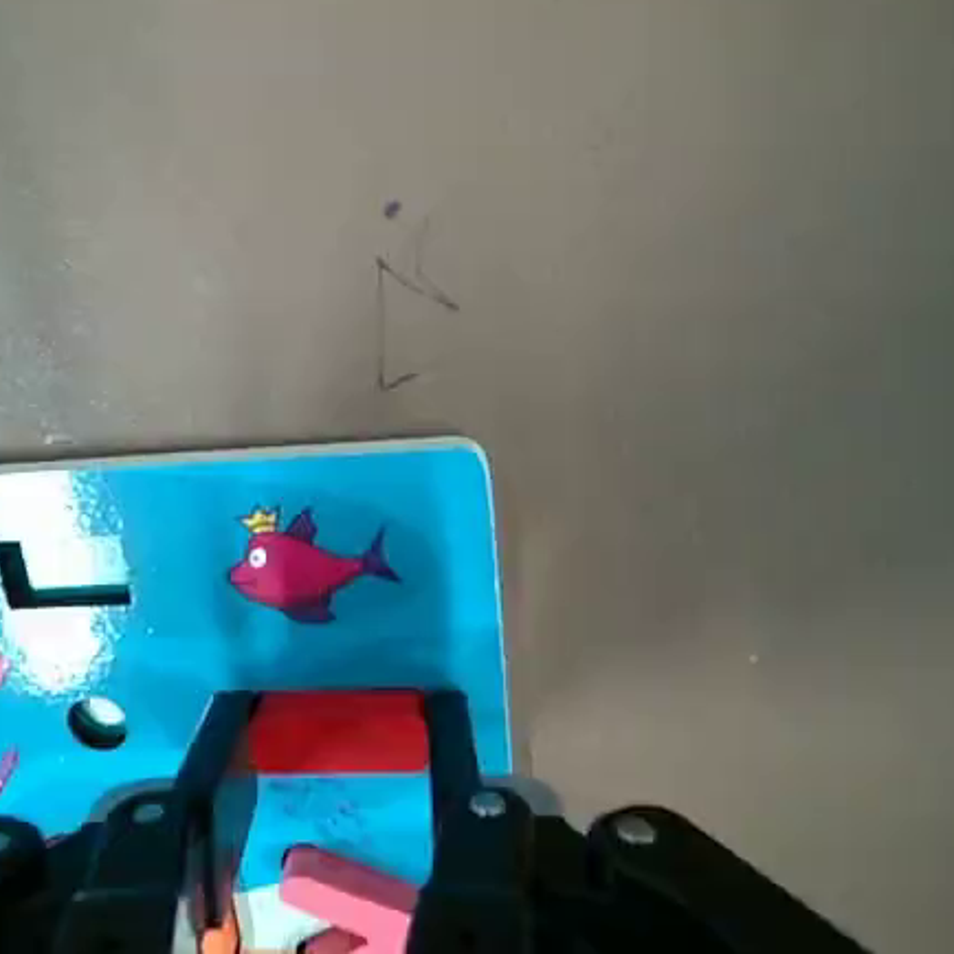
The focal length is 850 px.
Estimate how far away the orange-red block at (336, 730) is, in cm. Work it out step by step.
True size: about 1.5 cm
Opposite edges: (336, 691), (336, 774)
Size in the image = 774 - 691 = 83 px
Depth = focal length * true size / size in the image = 850 * 1.5 / 83 = 15.4 cm
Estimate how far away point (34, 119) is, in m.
0.140
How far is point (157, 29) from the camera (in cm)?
13.4
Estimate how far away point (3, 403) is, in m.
0.155
